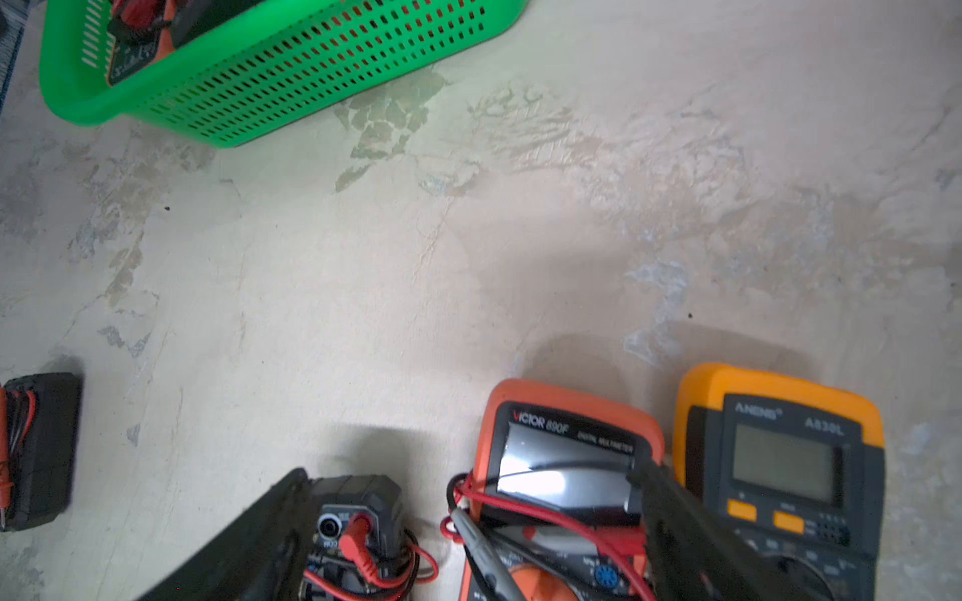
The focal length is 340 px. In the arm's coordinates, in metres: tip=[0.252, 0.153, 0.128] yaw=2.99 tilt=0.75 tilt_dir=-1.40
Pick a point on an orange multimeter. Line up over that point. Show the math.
Orange multimeter: at (562, 441)
Spot straight below the gripper: (517, 449)
Error right in the picture ≈ 0.022 m
Error up in the picture ≈ 0.003 m
Picture right, in the arm's axes = (cos(yaw), sin(yaw)) = (cos(2.99), sin(2.99)) = (-0.989, 0.151)
Picture up, in the arm's axes = (-sin(yaw), cos(yaw)) = (-0.151, -0.989)
Move = error right * picture right + error up * picture up = 0.022 * (-0.989, 0.151) + 0.003 * (-0.151, -0.989) = (-0.022, 0.000) m
Goal = tip + move = (0.252, 0.153) + (-0.022, 0.000) = (0.230, 0.153) m
Distance to move = sqrt((-0.022)^2 + 0.000^2) = 0.022 m
Lined up before the move (within 0.02 m)? 0.022 >= 0.02, so no
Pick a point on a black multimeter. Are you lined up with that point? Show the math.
Black multimeter: at (779, 443)
Spot straight below the gripper: (517, 449)
Error right in the picture ≈ 0.107 m
Error up in the picture ≈ 0.006 m
Picture right, in the arm's axes = (cos(yaw), sin(yaw)) = (cos(2.99), sin(2.99)) = (-0.989, 0.151)
Picture up, in the arm's axes = (-sin(yaw), cos(yaw)) = (-0.151, -0.989)
Move = error right * picture right + error up * picture up = 0.107 * (-0.989, 0.151) + 0.006 * (-0.151, -0.989) = (-0.107, 0.010) m
Goal = tip + move = (0.252, 0.153) + (-0.107, 0.010) = (0.145, 0.163) m
Distance to move = sqrt((-0.107)^2 + 0.010^2) = 0.107 m
Lined up (within 0.02 m)? 0.107 >= 0.02, so no
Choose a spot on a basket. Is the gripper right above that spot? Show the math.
Basket: at (295, 55)
Spot straight below the gripper: (517, 449)
Error right in the picture ≈ -0.142 m
Error up in the picture ≈ 0.228 m
Picture right, in the arm's axes = (cos(yaw), sin(yaw)) = (cos(2.99), sin(2.99)) = (-0.989, 0.151)
Picture up, in the arm's axes = (-sin(yaw), cos(yaw)) = (-0.151, -0.989)
Move = error right * picture right + error up * picture up = -0.142 * (-0.989, 0.151) + 0.228 * (-0.151, -0.989) = (0.106, -0.247) m
Goal = tip + move = (0.252, 0.153) + (0.106, -0.247) = (0.358, -0.094) m
Distance to move = sqrt(0.106^2 + (-0.247)^2) = 0.269 m
Lined up (within 0.02 m)? 0.269 >= 0.02, so no
